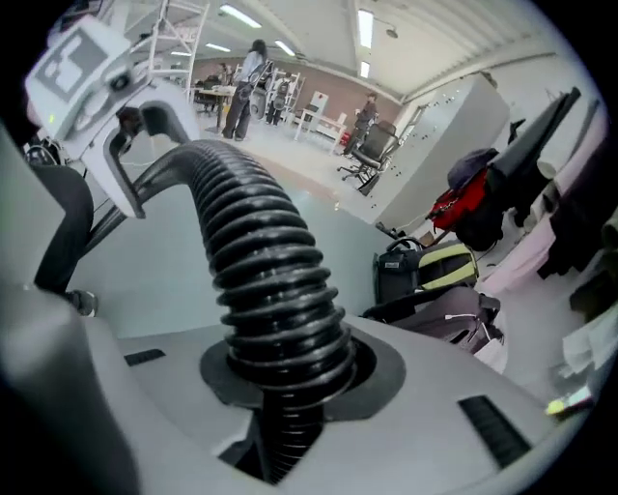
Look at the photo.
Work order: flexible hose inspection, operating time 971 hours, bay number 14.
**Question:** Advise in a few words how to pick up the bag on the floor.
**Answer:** Lift it by its top handle

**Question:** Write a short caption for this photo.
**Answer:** Ribbed black hose in a busy workshop

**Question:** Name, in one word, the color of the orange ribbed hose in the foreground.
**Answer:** Black

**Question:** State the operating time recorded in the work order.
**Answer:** The recorded operating time is 971 hours.

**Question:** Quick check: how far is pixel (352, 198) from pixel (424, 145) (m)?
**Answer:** 1.13 m

